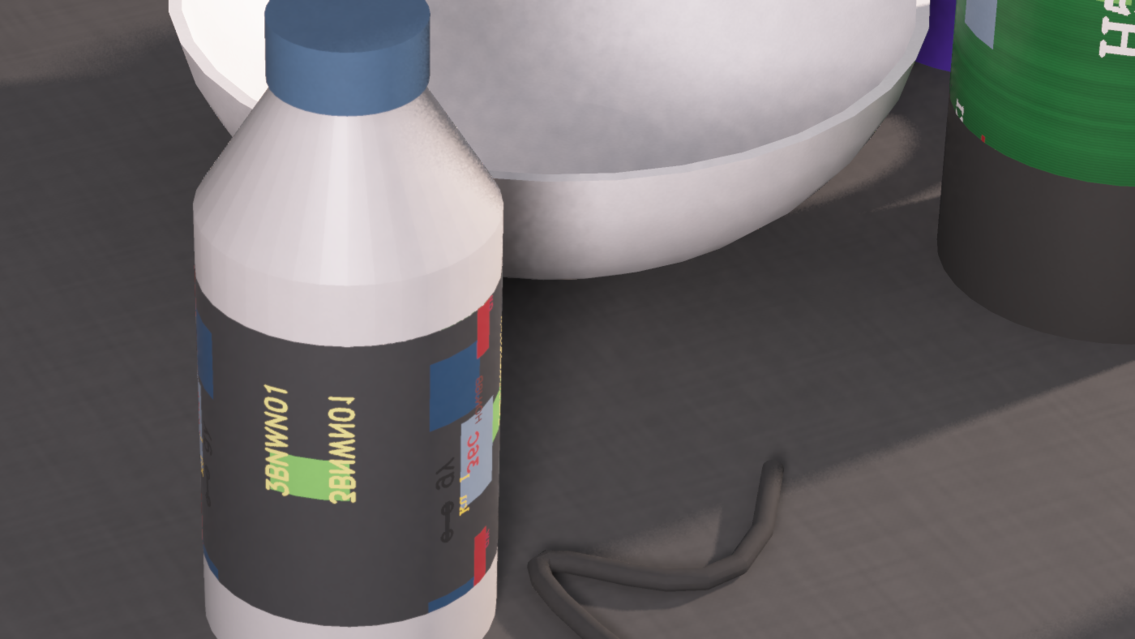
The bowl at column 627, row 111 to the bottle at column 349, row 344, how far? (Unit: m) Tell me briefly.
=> Roughly 0.239 m.
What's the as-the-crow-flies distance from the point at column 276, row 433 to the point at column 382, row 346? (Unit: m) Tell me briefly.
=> My estimate is 0.029 m.
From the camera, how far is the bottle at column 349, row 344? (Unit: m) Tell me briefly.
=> Somewhere near 0.746 m.
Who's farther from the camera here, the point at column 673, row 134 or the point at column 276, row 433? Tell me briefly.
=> The point at column 673, row 134 is the more distant one.
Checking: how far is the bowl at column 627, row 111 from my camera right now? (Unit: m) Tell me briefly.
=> It's 0.972 m away.
